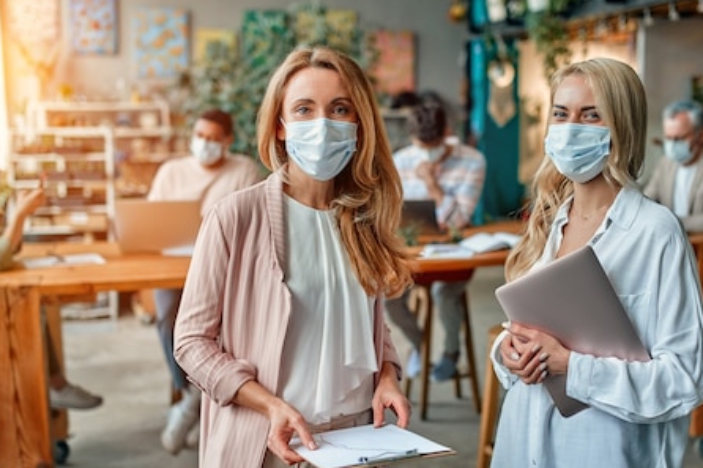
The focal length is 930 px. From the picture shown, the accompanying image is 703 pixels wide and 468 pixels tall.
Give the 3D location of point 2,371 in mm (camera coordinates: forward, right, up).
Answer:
(3382, -1255, -494)

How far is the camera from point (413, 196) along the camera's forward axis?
531 centimetres

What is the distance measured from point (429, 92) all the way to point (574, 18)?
2.73 meters

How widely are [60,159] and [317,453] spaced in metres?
7.47

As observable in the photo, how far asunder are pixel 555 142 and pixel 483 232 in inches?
119

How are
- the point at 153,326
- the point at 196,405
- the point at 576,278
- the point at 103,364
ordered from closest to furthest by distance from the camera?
the point at 576,278, the point at 196,405, the point at 103,364, the point at 153,326

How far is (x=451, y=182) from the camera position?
5353mm

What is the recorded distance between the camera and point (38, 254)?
4.31 metres

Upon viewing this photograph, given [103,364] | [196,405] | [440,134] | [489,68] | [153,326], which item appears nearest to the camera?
[196,405]

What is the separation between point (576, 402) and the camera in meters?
1.74

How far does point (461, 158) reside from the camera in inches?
212

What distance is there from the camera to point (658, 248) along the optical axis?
169cm

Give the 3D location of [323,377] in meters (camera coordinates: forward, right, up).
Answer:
(1.75, -0.05, -0.27)

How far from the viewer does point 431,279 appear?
14.5ft

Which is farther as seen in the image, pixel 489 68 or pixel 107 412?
pixel 489 68

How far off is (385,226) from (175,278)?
1.97 meters

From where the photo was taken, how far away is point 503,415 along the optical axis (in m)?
1.93

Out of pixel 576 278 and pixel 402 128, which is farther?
pixel 402 128

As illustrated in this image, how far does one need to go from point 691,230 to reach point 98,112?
6667 mm

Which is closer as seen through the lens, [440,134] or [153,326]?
[440,134]

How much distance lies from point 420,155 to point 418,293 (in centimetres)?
90

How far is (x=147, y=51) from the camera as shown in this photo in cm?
995

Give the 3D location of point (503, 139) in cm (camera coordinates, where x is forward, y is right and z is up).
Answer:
(1079, 176, 109)
